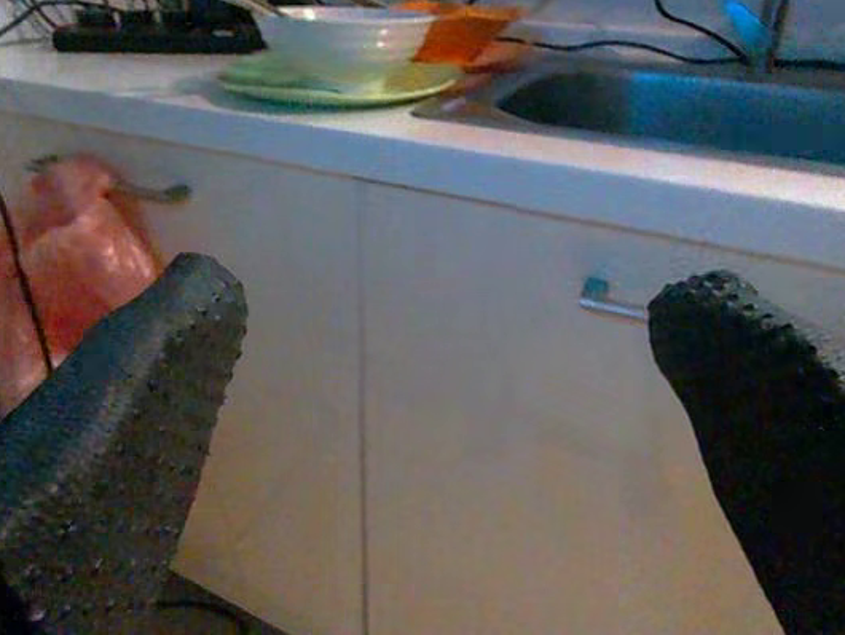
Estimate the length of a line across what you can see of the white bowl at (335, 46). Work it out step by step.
Actual size: about 12.9 cm
Endpoints: (268, 46), (420, 46)
Apparent size = 420 - 268 = 152 px
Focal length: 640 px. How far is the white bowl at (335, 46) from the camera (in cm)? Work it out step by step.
Distance = focal length * actual size / apparent size = 640 * 12.9 / 152 = 54.3 cm
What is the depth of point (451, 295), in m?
0.493
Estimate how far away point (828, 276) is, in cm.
36.5
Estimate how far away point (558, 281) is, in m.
0.445
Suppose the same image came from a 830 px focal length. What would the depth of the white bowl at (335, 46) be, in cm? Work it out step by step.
Distance = focal length * actual size / apparent size = 830 * 12.9 / 152 = 70.4 cm
